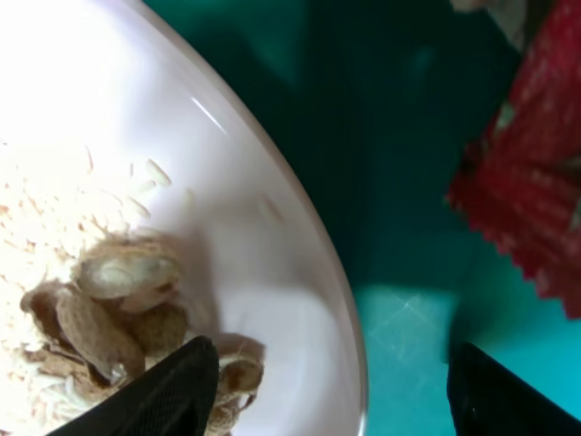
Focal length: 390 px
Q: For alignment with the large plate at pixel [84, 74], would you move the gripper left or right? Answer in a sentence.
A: The large plate at pixel [84, 74] lies to the gripper's left.
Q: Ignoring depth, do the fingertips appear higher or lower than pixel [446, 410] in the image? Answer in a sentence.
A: In the image, the fingertips appear higher than pixel [446, 410].
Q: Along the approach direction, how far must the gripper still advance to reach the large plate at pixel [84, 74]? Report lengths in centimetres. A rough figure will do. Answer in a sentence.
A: The large plate at pixel [84, 74] lies ahead of the gripper tips, along the gripper axis, by 1 cm.
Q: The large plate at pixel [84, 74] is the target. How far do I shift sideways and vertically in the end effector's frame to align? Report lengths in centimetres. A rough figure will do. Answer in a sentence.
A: Move the gripper 5 cm to the left and 6 cm up.
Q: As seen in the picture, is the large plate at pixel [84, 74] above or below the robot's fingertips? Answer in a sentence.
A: The large plate at pixel [84, 74] appears above the robot's fingertips in the picture.
